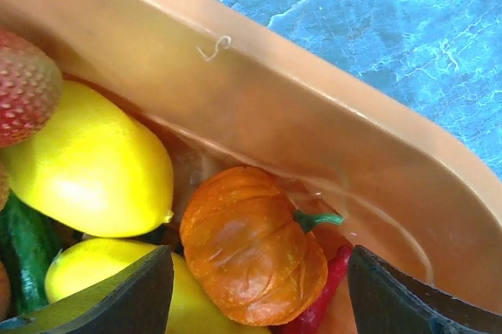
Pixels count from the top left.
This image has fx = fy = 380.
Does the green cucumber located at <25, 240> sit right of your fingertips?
no
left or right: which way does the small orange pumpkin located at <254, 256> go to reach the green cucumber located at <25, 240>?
left
